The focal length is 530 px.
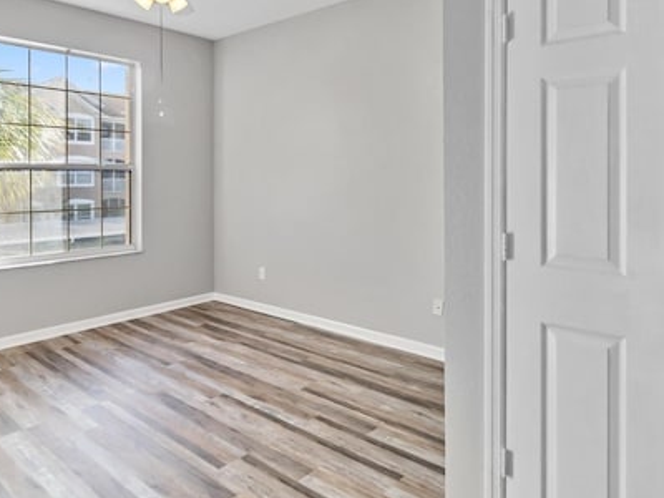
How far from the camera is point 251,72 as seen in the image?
5101mm

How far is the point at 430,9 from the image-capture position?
3885mm

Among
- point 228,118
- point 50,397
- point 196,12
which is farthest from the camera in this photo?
point 228,118

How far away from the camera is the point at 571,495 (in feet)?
6.02

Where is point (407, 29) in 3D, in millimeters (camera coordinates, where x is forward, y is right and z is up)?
(4016, 561, 1683)

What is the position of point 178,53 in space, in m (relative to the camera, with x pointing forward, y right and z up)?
(5.09, -1.57, 1.99)

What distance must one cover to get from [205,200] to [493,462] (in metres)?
4.27

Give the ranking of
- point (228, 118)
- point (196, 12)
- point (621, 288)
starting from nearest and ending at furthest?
1. point (621, 288)
2. point (196, 12)
3. point (228, 118)

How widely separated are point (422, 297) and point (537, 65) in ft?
8.46

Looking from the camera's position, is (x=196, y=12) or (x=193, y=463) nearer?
(x=193, y=463)

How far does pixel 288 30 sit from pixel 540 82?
3.49 m

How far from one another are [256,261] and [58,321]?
1916 mm

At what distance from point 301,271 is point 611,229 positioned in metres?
3.42

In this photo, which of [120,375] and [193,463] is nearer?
[193,463]

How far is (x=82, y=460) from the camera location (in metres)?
2.44

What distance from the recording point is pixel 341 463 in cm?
255

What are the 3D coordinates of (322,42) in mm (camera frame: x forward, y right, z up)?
(4528, -92, 1815)

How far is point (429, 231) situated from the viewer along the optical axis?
4076 millimetres

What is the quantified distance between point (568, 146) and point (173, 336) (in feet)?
11.6

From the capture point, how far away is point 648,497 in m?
1.70

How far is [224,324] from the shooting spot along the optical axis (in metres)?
4.78

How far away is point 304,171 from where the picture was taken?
480cm

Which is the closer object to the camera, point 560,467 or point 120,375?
point 560,467
